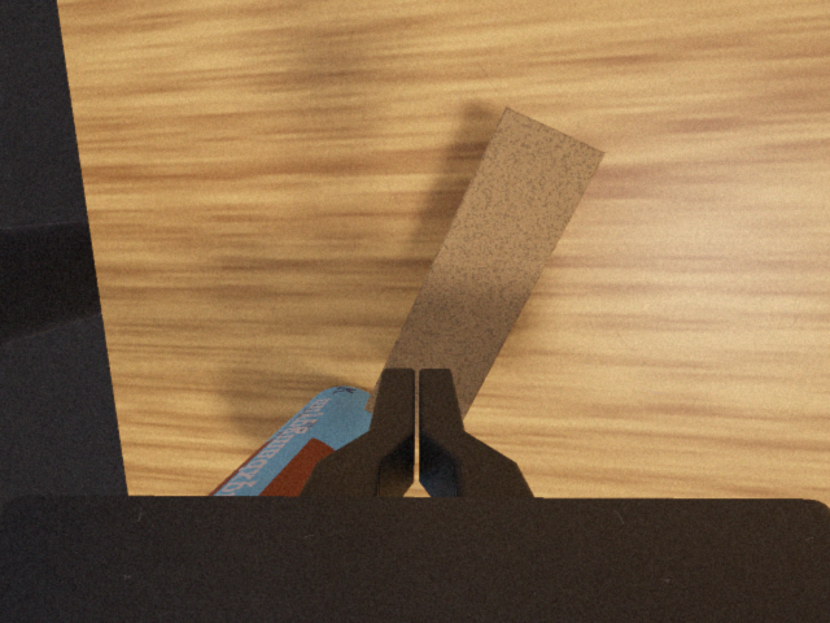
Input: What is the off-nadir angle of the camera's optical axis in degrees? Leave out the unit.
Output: 18
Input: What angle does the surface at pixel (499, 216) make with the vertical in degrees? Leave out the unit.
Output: 90
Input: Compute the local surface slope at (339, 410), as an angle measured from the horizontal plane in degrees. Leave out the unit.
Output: 90
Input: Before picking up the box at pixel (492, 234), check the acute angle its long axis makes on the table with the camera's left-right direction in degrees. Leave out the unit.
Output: 65
